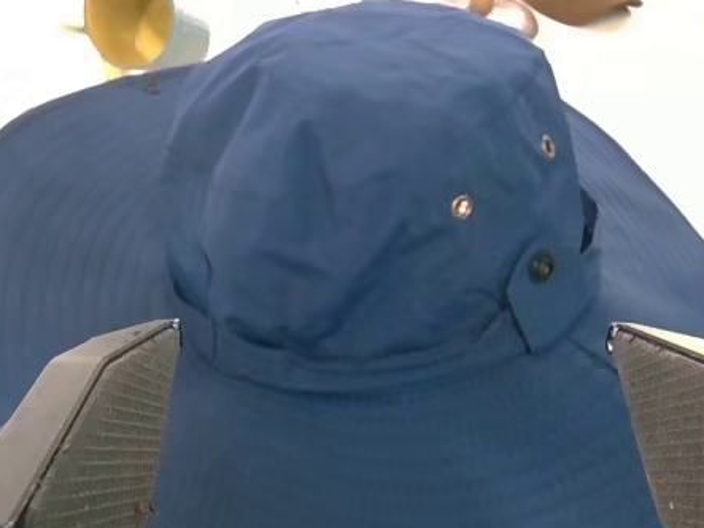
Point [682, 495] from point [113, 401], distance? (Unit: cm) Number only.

7.7

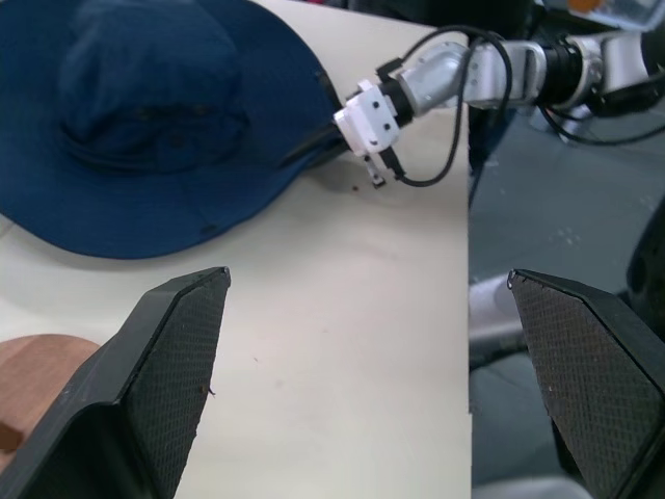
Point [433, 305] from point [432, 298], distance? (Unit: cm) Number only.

0.6

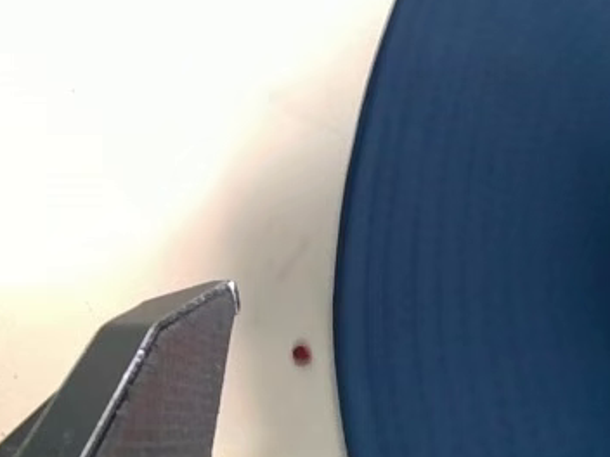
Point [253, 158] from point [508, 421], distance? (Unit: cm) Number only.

8.9

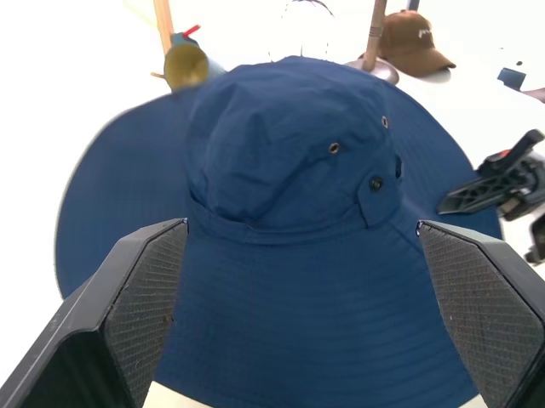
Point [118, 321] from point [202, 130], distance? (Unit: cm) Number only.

15.4

